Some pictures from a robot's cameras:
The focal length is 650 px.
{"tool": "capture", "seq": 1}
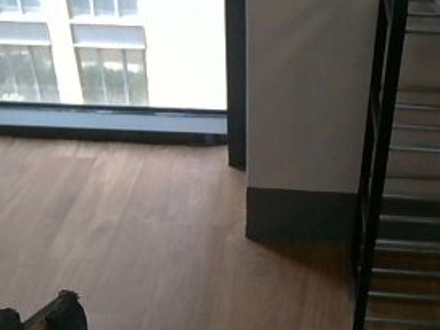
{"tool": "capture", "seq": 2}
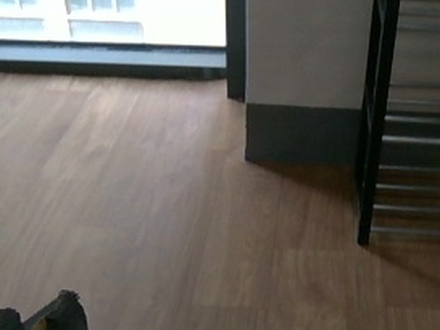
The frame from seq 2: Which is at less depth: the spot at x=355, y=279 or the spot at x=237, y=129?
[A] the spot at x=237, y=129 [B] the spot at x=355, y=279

B

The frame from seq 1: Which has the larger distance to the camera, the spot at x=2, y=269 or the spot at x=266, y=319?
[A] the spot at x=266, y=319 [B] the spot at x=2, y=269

B

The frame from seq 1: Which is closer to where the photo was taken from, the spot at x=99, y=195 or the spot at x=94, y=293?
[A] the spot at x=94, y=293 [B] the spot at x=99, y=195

A

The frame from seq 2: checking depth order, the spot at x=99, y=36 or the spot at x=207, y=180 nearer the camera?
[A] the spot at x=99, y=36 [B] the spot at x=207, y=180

B

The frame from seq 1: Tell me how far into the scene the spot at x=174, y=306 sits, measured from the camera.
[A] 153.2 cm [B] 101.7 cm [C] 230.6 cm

B

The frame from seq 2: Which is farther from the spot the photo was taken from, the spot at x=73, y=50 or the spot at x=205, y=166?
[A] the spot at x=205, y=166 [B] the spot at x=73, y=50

B

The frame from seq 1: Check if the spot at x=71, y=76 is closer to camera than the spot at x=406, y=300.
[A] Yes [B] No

B

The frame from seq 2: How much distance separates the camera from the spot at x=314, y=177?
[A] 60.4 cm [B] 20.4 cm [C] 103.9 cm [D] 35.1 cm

C

